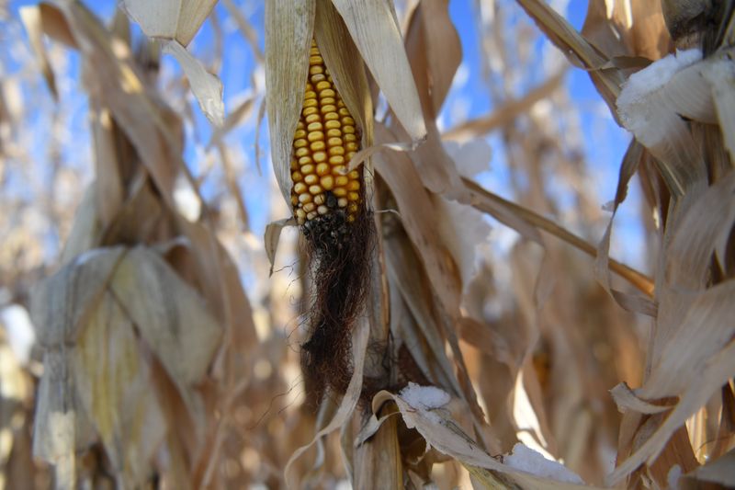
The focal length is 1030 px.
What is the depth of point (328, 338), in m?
0.675
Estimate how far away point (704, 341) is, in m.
0.577
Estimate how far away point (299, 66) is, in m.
0.655
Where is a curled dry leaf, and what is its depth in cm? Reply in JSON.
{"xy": [463, 444], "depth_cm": 64.3}
